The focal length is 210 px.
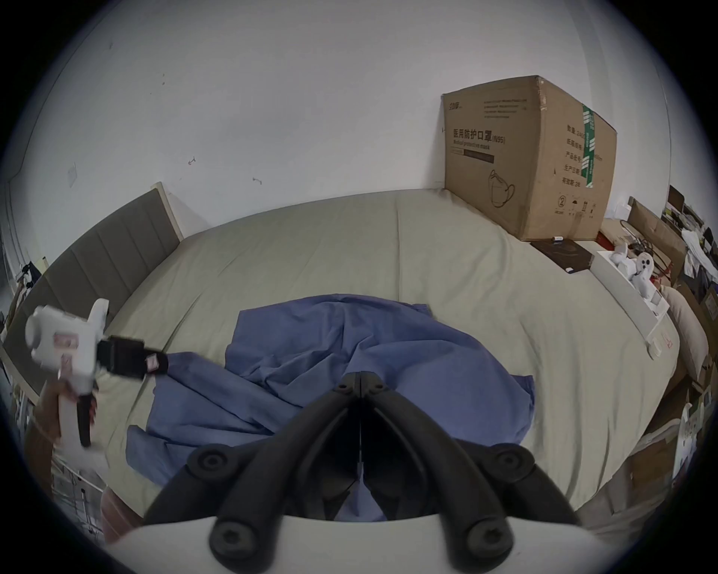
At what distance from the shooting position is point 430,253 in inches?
18.71

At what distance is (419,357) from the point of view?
10.14 inches

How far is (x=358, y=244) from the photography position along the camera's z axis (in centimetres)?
54.3

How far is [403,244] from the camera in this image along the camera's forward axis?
1.695 ft

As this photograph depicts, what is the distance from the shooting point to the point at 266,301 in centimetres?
40.6

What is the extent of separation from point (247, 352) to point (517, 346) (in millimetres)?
423

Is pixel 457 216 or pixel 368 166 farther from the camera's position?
pixel 368 166

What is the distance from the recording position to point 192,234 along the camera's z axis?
96.4cm

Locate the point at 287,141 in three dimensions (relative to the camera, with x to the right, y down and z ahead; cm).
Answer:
(-32.0, -65.3, 77.1)

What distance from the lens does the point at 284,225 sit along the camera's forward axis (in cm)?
73.3

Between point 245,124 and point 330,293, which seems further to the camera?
point 245,124

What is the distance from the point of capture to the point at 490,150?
531mm

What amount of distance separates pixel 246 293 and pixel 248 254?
0.210 m

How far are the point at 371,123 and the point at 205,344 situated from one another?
1.003 meters

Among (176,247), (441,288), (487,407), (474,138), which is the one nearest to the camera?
(487,407)

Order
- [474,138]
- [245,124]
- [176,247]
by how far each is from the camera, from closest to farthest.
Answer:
[474,138] < [245,124] < [176,247]

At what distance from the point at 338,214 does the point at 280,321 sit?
51.1 centimetres

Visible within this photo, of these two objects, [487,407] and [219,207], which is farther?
[219,207]

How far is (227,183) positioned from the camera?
0.841 meters

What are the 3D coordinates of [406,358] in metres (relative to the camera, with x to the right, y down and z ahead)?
(0.062, 0.092, 0.260)

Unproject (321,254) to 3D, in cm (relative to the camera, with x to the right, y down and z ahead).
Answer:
(-9.3, -8.3, 52.4)

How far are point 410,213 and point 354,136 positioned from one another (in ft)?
1.568

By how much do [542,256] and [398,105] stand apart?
84.1 cm
